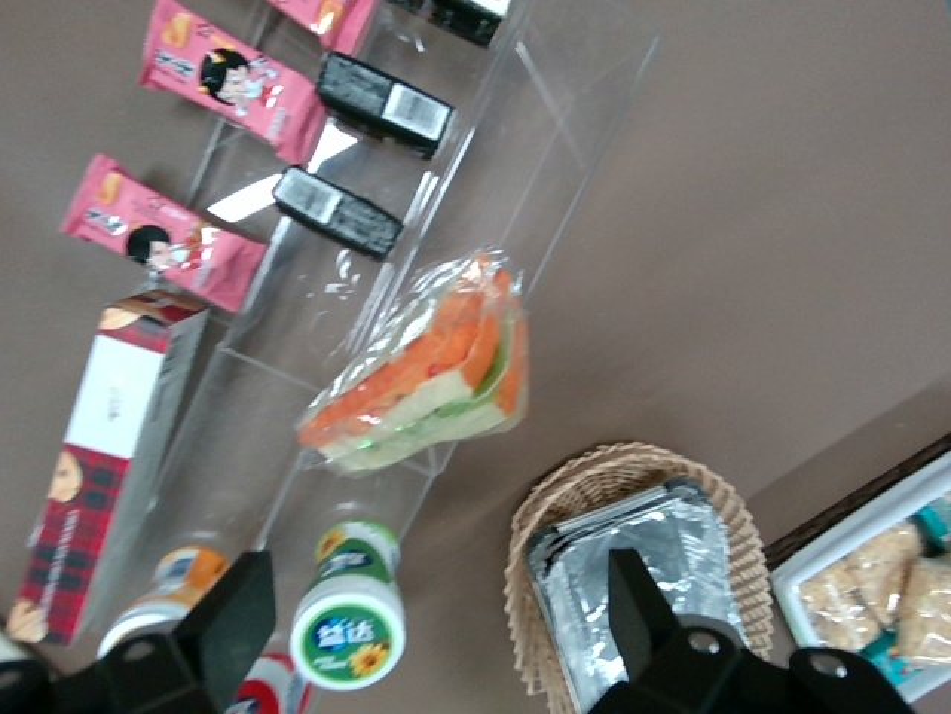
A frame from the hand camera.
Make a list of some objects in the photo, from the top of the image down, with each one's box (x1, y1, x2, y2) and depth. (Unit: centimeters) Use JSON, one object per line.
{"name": "pink snack package", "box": [140, 0, 327, 164], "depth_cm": 36.2}
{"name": "clear acrylic display rack", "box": [45, 0, 657, 669], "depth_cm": 46.3}
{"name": "black small box", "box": [317, 52, 455, 159], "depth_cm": 31.3}
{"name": "pink snack package", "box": [61, 155, 266, 312], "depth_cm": 37.4}
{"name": "black small box", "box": [273, 167, 403, 259], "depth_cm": 32.5}
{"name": "wrapped sandwich", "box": [297, 251, 528, 472], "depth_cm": 24.3}
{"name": "red plaid cookie box", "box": [7, 290, 207, 644], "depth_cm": 35.2}
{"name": "wicker basket", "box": [505, 443, 773, 714], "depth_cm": 52.0}
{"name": "silver foil pouch", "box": [528, 477, 744, 713], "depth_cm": 49.5}
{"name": "packaged brown snack", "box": [845, 521, 924, 628], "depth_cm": 54.8}
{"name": "white orange bottle", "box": [97, 546, 229, 657], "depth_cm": 37.3}
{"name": "packaged brown snack", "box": [799, 559, 881, 652], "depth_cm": 55.5}
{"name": "white bottle green cap", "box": [290, 574, 406, 692], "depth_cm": 27.7}

